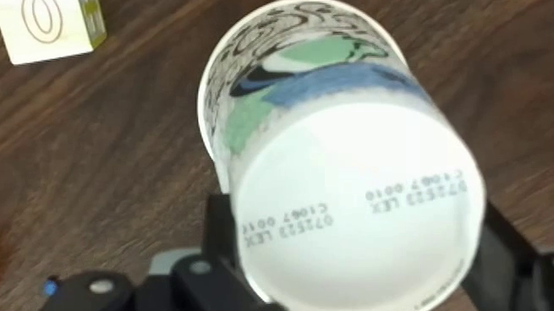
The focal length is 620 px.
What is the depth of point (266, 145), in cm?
14.6
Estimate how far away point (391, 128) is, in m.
0.144
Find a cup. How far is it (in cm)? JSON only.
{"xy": [348, 174], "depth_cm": 14.8}
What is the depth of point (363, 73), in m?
0.158
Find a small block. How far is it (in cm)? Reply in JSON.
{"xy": [47, 9], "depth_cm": 21.9}
